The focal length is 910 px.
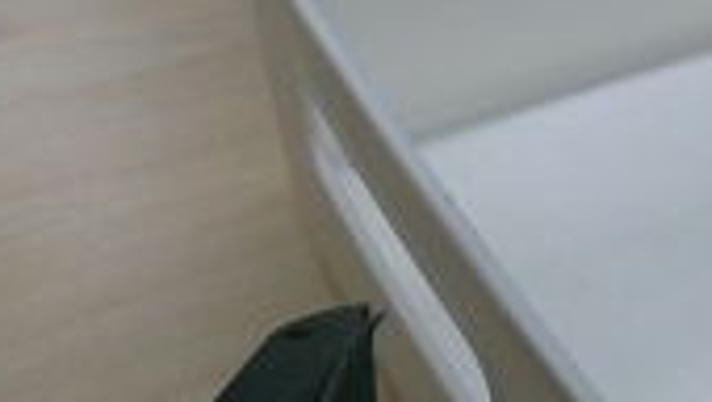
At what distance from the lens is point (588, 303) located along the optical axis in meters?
0.22

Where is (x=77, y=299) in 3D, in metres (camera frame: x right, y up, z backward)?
(-0.062, -0.024, -0.226)

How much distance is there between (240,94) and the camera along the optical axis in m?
0.28

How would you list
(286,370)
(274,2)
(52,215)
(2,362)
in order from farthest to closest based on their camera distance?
(52,215), (2,362), (274,2), (286,370)

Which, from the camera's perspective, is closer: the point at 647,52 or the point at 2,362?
the point at 2,362

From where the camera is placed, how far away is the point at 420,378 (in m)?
0.17

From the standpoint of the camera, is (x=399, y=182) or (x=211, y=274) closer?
(x=399, y=182)

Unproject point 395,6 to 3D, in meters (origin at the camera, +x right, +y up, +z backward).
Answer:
(0.011, 0.048, -0.234)

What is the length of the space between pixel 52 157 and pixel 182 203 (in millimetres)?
38

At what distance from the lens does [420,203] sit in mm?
95

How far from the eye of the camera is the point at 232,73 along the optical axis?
28.5 centimetres

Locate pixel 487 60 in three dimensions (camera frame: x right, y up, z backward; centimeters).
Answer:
(3.7, 3.9, -25.4)

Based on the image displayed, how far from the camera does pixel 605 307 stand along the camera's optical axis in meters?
0.21

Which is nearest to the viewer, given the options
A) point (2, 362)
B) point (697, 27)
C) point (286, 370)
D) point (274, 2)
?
point (286, 370)

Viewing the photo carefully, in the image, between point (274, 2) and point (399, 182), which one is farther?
point (274, 2)

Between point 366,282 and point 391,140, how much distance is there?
8.6 cm

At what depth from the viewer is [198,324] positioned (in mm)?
219

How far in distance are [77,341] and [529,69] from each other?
137 mm

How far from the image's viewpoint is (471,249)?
0.09 meters

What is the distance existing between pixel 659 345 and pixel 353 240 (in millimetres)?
82

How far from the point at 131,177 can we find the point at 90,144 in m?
0.02

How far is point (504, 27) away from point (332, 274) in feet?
0.28

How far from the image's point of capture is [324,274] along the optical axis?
22.7 centimetres
